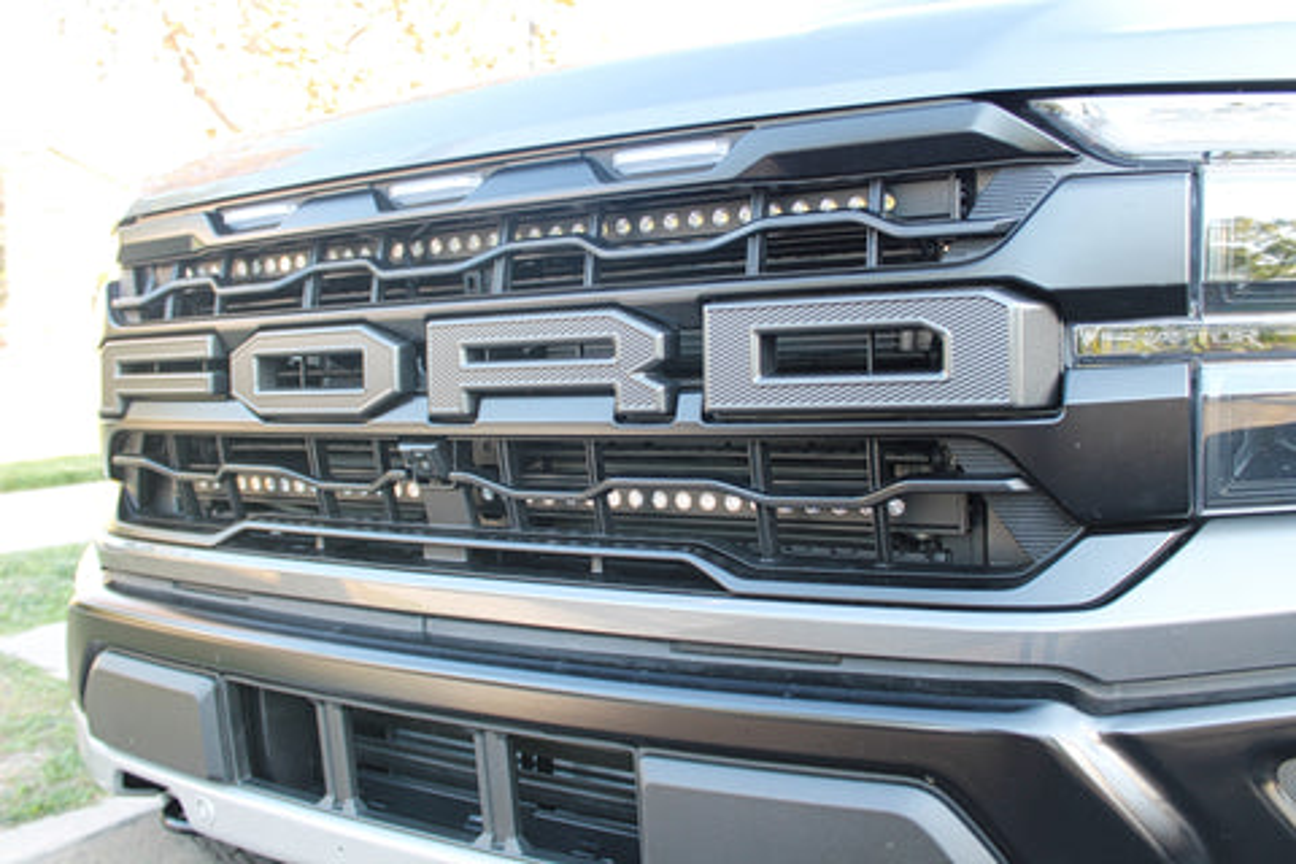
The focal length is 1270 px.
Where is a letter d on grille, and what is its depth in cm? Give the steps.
Pixel: (881, 352)
Endpoints: (706, 357), (1059, 349)
Span in pixels = √((1059 − 706)² + (357 − 349)²) = 353 px
Physical span ≈ 26.9 cm
Distance from the camera = focal length × physical span ÷ span in pixels = 1270 × 26.9 ÷ 353 = 96.8 cm
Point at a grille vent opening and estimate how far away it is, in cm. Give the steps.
Pixel: (608, 508)
Endpoints: (130, 492), (1070, 525)
Span in pixels = √((1070 − 130)² + (525 − 492)²) = 941 px
Physical span ≈ 81.8 cm
Distance from the camera = focal length × physical span ÷ span in pixels = 1270 × 81.8 ÷ 941 = 110.4 cm
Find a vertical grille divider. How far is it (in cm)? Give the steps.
Pixel: (878, 508)
Endpoints: (873, 438), (884, 565)
Span in pixels = √((884 − 873)² + (565 − 438)²) = 127 px
Physical span ≈ 10.0 cm
Distance from the camera = focal length × physical span ÷ span in pixels = 1270 × 10.0 ÷ 127 = 100.0 cm
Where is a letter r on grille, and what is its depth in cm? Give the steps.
Pixel: (546, 360)
Endpoints: (427, 360), (665, 357)
Span in pixels = √((665 − 427)² + (360 − 357)²) = 238 px
Physical span ≈ 20.5 cm
Distance from the camera = focal length × physical span ÷ span in pixels = 1270 × 20.5 ÷ 238 = 109.4 cm
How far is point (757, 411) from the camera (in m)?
0.997
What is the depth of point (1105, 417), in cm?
90.8
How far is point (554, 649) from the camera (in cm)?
109.4
